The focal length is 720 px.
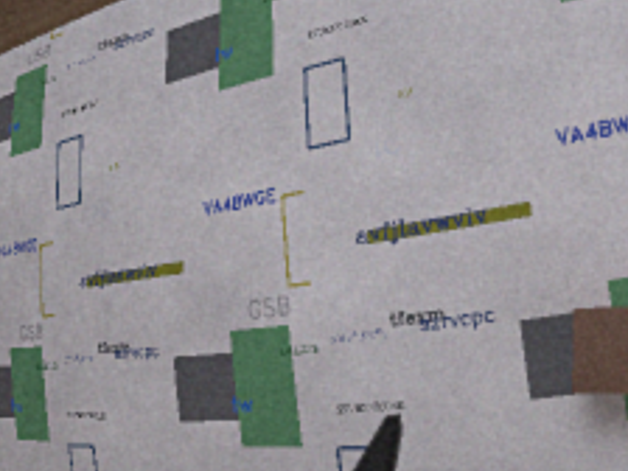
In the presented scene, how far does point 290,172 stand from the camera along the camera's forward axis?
32.8 centimetres

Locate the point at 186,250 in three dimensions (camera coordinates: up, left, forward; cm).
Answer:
(-0.8, 6.3, 35.3)

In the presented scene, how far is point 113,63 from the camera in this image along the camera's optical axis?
39.8cm

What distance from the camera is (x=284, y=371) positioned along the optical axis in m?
0.318

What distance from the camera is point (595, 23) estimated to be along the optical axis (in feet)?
0.871

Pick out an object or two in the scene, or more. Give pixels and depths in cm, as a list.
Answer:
- cube (618, 351): 22.1 cm

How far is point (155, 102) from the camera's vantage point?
1.235 feet

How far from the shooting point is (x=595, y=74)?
263 mm

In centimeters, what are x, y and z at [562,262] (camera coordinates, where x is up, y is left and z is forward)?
(-1.1, -9.5, 26.3)

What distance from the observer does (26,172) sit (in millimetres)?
425

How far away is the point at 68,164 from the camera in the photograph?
40.6cm
